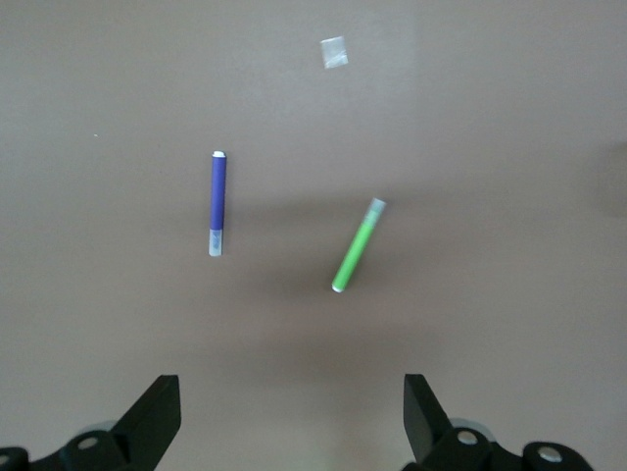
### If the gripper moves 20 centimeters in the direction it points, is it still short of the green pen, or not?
Yes.

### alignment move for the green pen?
Right 6.8 centimeters; up 3.9 centimeters.

